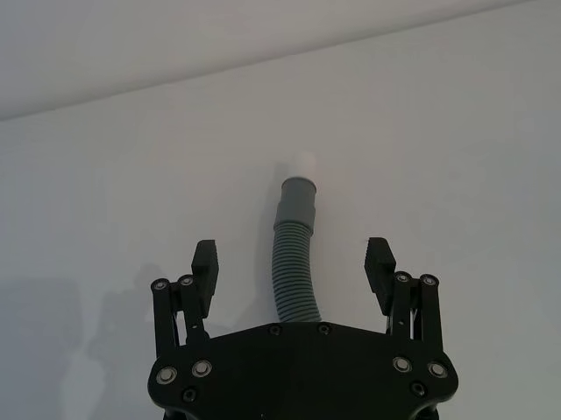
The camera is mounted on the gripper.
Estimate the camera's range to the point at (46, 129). approximately 30.5cm
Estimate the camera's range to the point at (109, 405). approximately 19.9cm
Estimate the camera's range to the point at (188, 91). approximately 33.7cm
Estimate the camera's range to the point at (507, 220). approximately 24.8cm
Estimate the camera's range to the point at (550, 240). approximately 23.9cm
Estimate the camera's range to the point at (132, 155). approximately 29.4cm
